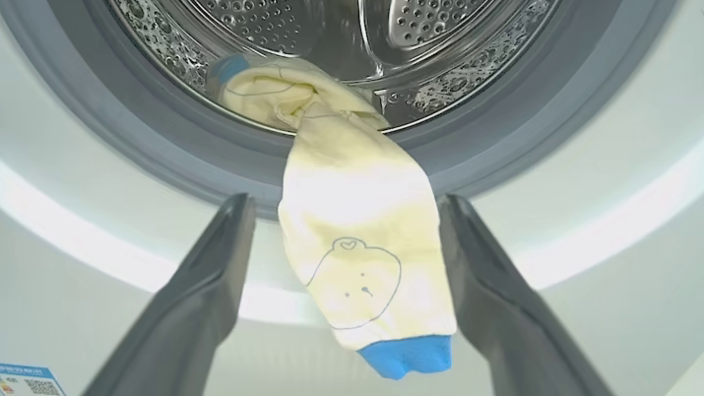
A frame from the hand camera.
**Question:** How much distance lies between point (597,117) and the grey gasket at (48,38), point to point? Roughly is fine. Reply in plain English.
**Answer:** Straight-line distance, point (597,117) to the grey gasket at (48,38): 0.29 meters.

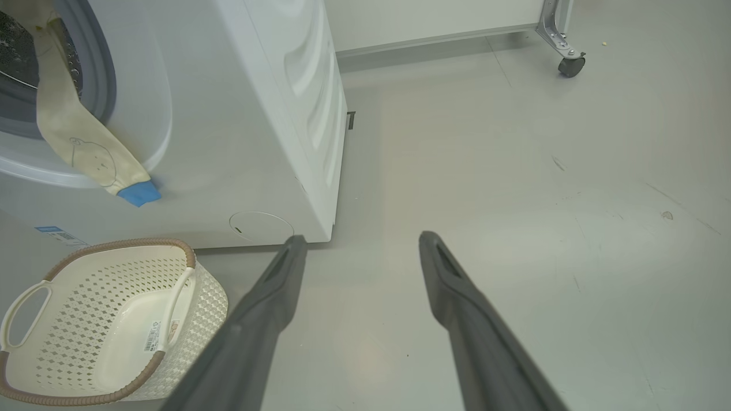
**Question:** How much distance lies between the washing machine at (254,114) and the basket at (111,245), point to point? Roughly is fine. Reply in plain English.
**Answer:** Straight-line distance, the washing machine at (254,114) to the basket at (111,245): 0.36 meters.

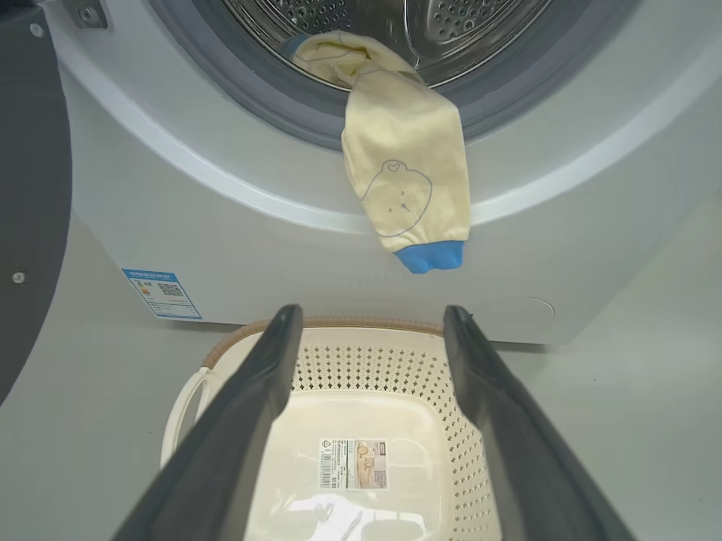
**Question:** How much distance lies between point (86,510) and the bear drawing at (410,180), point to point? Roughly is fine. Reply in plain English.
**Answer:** Straight-line distance, point (86,510) to the bear drawing at (410,180): 0.50 meters.

